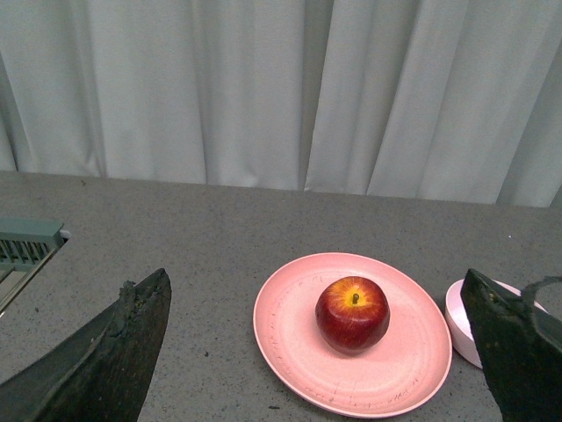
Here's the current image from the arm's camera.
Suppose the picture were reflected as in a mirror. Where would the gripper sit relative to the apple, right or left?

right

Is the plate @ column 387, row 381 most distant from the left or right edge of the photo?

left

